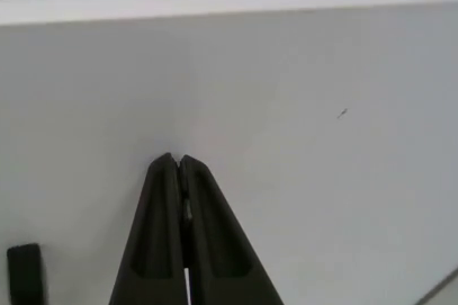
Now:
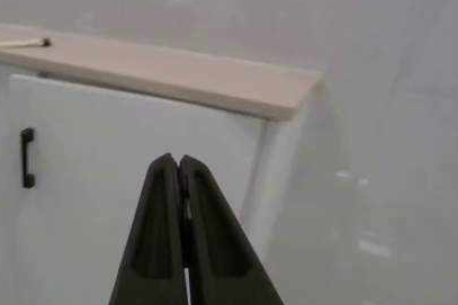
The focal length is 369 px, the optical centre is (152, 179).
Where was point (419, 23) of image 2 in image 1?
out of view
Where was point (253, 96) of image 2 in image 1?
out of view
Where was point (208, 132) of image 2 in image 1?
out of view
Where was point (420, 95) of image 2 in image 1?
out of view
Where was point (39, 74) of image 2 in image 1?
out of view
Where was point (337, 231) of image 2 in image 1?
out of view
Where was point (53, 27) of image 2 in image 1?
out of view
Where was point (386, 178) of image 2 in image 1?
out of view
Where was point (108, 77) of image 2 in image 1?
out of view
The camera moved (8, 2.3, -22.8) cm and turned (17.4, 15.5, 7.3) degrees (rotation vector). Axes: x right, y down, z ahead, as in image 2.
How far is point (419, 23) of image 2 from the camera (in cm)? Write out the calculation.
Same point in image 1: out of view, so can't triangulate
Depth ≈ 84.6 cm
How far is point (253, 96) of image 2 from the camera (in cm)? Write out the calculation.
Same point in image 1: out of view, so can't triangulate
Depth ≈ 48.2 cm
